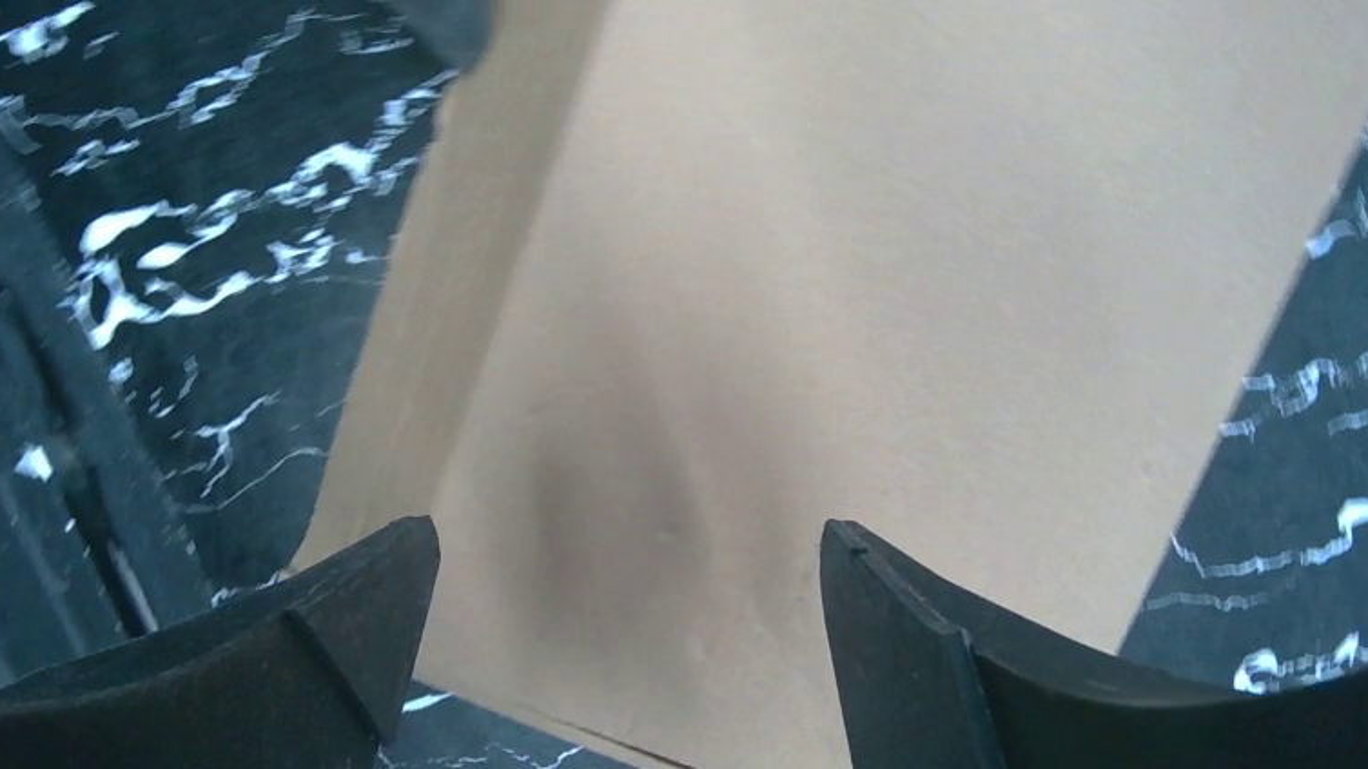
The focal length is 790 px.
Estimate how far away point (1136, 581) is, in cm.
21.2
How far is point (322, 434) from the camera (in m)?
0.269
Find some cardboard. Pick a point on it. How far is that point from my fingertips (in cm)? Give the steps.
Where the fingertips would meet: at (622, 537), depth ≈ 14.9 cm
Cardboard: at (868, 249), depth ≈ 19.8 cm
Forward = object depth - fingertip depth = 19.8 - 14.9 = 4.9 cm
Right of the fingertips ≈ 5.9 cm
Down from the fingertips ≈ -6.7 cm
Total distance = sqrt(forward^2 + right^2 + down^2) = sqrt(4.9^2 + 5.9^2 + (-6.7)^2) = 10.2 cm
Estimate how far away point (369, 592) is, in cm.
11.4
